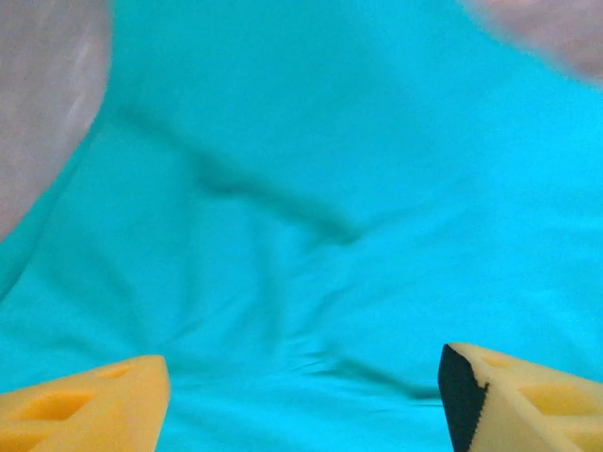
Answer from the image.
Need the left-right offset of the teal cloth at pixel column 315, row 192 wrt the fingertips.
0.7 centimetres to the right

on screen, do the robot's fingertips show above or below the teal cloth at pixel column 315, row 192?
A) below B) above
A

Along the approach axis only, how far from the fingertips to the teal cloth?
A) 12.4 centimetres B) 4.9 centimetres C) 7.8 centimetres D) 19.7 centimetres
A

